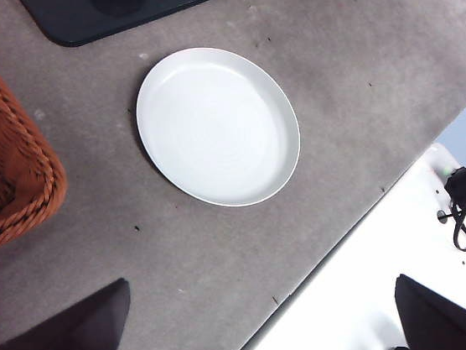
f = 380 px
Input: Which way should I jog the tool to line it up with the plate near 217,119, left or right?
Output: left
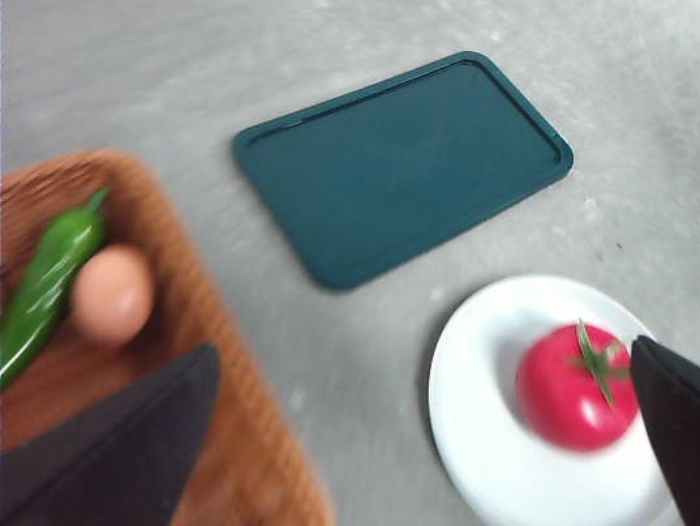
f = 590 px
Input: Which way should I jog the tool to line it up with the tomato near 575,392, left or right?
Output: right
